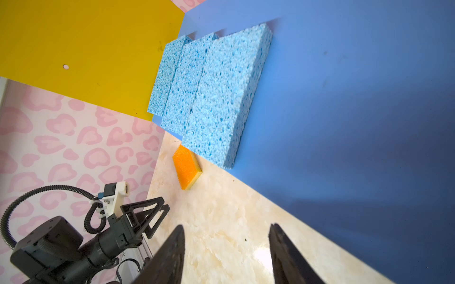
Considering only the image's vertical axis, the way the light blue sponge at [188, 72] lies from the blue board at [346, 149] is up.
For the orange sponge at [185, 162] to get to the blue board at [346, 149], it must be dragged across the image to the right.
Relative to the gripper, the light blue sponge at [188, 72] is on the left.
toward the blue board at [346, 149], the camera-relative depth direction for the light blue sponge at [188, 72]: closer
